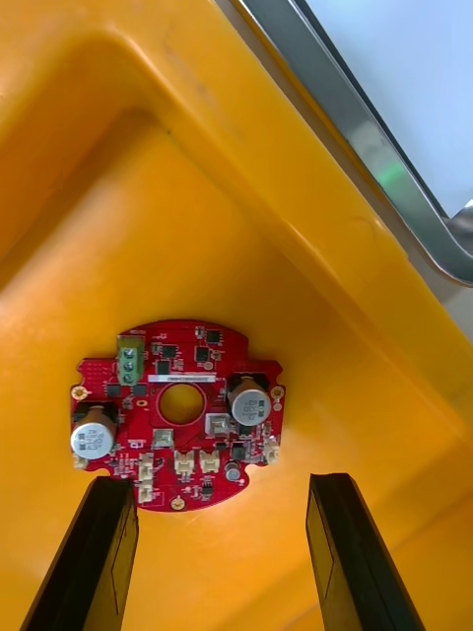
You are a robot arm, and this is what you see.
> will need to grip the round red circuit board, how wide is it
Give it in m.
about 0.090 m
